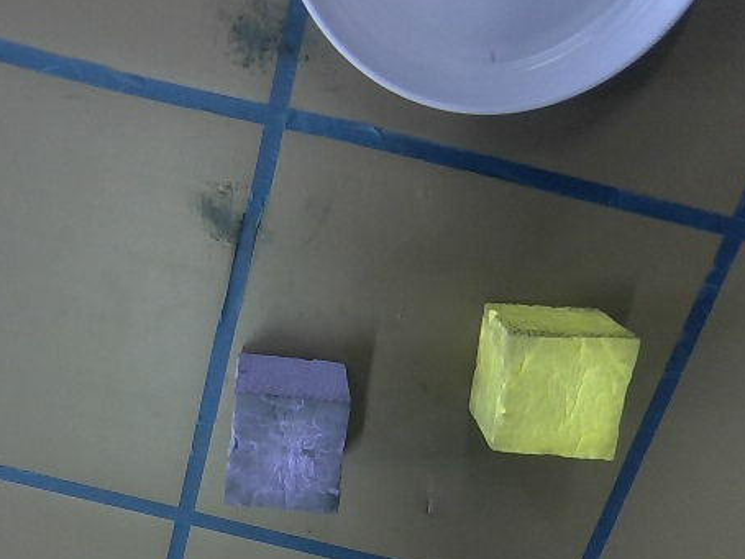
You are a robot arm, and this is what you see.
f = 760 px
### How wide is the cube at pixel (553, 366), so I know how far to open the claw?
(a) 0.073 m
(b) 0.034 m
(c) 0.016 m
(d) 0.157 m
(a) 0.073 m

### How far does the camera sit from the cube at pixel (553, 366)?
(a) 0.050 m
(b) 0.185 m
(c) 0.096 m
(d) 0.354 m
(d) 0.354 m

